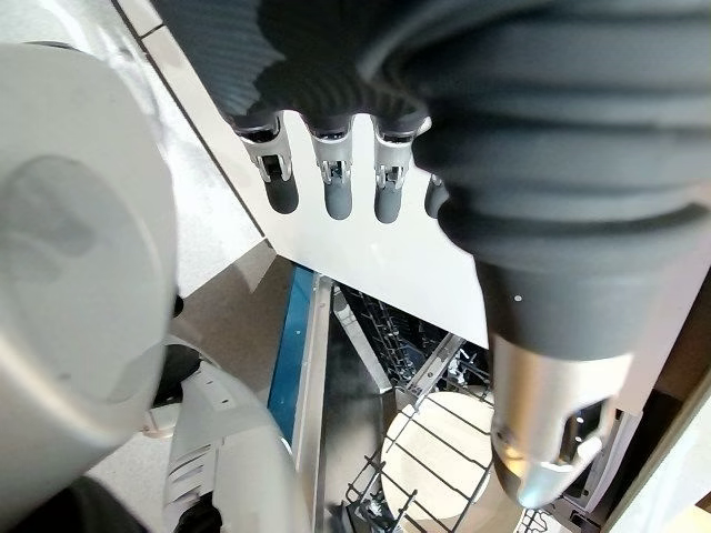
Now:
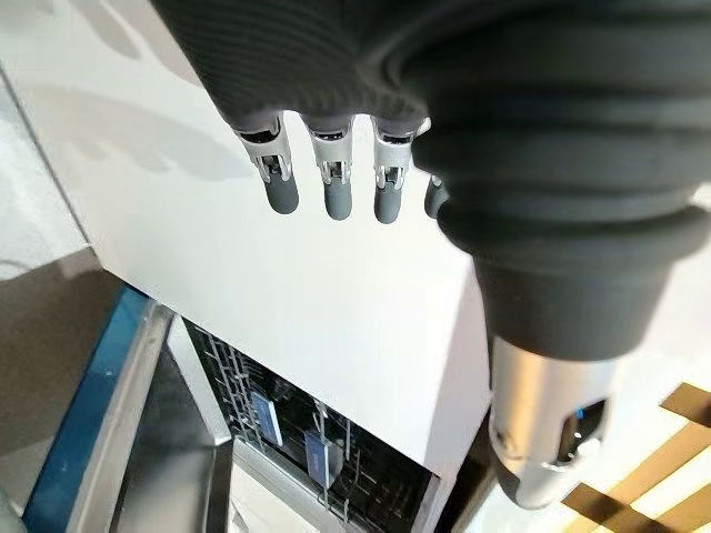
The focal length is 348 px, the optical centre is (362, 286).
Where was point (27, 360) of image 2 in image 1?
[239, 332]
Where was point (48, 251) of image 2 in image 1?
[239, 247]
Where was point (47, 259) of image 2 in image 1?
[240, 253]
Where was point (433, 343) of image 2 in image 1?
hidden
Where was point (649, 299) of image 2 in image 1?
on the gripper
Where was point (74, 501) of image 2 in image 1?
[292, 426]
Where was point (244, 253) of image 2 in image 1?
hidden
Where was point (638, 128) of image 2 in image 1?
on the gripper
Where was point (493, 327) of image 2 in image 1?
on the gripper
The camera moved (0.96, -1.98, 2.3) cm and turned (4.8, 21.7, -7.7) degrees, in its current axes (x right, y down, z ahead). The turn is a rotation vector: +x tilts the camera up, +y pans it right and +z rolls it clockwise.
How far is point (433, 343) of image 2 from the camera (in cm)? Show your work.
In image 1: hidden, so can't triangulate
Depth ≈ 30.6 cm
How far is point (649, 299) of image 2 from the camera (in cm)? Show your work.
In image 1: it moves with the camera, so can't triangulate
Depth ≈ 5.8 cm
